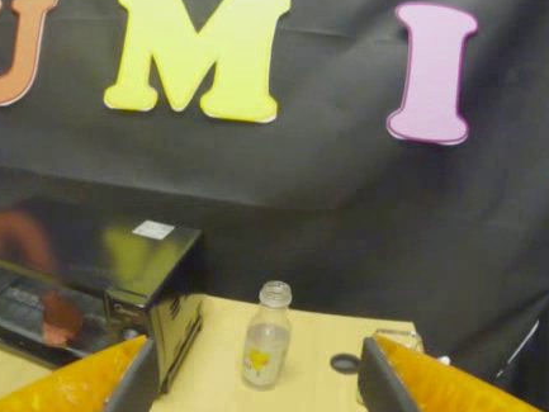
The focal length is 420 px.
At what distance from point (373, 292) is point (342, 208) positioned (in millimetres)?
225

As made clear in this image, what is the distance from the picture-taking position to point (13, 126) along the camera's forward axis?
0.788 m

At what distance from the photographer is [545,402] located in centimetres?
66.6

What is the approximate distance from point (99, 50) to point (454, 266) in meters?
0.904

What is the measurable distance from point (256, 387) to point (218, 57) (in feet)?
2.137

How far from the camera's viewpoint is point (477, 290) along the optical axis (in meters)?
0.811

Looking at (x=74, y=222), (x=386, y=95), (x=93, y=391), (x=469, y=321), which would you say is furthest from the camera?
(x=469, y=321)

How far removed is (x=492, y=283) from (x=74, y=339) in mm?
829

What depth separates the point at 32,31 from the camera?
70.6 cm

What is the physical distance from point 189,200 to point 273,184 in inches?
6.91

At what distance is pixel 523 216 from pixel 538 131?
203 mm

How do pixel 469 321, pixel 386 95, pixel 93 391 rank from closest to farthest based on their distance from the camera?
pixel 93 391, pixel 386 95, pixel 469 321

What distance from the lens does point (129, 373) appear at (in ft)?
0.383

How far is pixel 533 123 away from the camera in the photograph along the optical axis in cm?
68.2

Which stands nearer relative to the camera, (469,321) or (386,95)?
(386,95)

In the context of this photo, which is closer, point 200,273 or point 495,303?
point 200,273

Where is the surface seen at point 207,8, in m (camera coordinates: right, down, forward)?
(-0.127, -0.433, 0.691)

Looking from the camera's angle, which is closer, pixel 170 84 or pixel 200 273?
pixel 200 273

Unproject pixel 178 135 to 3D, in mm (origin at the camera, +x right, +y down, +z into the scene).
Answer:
(-189, -158, 773)

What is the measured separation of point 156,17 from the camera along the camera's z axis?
0.698m

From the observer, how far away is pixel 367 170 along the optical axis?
2.475 ft

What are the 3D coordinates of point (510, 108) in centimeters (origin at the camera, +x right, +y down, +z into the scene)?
(46.7, -21.1, 68.0)

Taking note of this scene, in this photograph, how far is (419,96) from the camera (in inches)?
27.50
